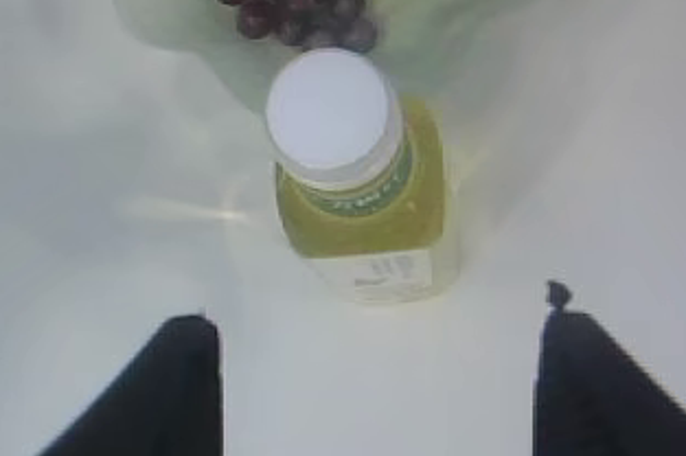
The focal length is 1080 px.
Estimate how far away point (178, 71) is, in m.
0.554
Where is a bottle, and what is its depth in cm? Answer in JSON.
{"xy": [362, 187], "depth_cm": 33.3}
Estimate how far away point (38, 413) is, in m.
0.512
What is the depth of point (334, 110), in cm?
31.7
